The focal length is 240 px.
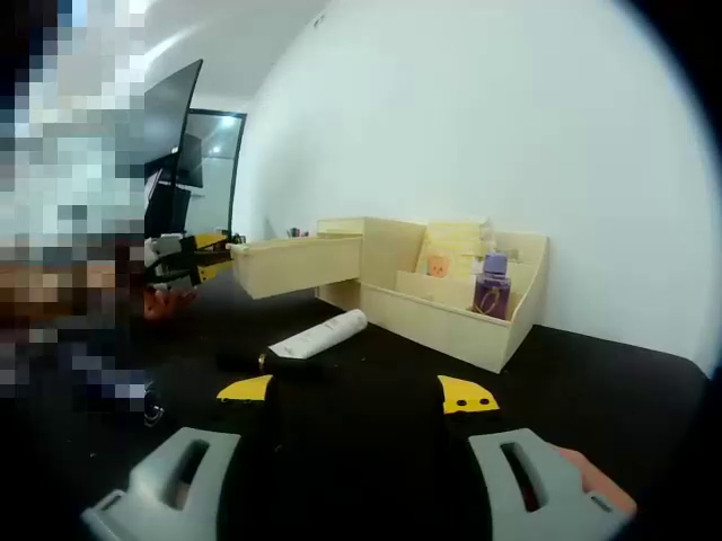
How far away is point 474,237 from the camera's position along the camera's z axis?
32.2 cm

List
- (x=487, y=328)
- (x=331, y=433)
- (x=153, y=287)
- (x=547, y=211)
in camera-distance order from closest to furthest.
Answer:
(x=331, y=433), (x=487, y=328), (x=153, y=287), (x=547, y=211)

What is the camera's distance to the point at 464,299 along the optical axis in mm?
281

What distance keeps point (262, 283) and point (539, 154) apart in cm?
46.2

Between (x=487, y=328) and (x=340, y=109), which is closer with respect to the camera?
(x=487, y=328)

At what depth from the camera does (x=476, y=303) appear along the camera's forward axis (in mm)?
233

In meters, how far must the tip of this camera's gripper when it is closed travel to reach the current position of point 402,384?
0.070

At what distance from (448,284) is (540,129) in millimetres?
327

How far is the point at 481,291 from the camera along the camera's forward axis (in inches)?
8.97

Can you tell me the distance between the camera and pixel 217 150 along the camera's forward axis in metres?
2.038

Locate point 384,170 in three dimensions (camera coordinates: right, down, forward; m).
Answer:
(0.064, -0.251, 0.569)

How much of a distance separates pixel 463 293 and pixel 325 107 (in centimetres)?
87.0

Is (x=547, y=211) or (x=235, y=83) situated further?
(x=235, y=83)

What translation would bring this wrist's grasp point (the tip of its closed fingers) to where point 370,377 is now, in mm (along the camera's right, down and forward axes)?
(-1, 38, 64)

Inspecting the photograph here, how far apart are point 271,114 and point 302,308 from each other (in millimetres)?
1568

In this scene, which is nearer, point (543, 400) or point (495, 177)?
point (543, 400)

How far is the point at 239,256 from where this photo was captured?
0.824 ft

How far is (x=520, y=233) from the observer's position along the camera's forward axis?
326 mm

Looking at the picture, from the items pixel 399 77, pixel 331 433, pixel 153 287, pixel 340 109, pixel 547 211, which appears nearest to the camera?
pixel 331 433

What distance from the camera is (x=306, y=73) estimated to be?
3.031 ft

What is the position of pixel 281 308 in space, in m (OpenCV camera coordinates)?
(-0.125, 0.063, 0.370)

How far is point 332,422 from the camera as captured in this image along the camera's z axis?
0.132 metres

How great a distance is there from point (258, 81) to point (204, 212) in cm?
149.1

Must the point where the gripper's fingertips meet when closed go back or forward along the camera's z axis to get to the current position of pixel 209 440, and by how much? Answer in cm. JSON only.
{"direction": "back", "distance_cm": 8.0}

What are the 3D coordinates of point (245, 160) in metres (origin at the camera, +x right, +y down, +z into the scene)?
(-1.049, -1.006, 1.864)

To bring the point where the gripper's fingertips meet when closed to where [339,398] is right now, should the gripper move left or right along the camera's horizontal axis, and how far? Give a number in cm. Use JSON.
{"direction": "left", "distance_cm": 2.6}

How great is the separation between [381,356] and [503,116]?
0.454 m
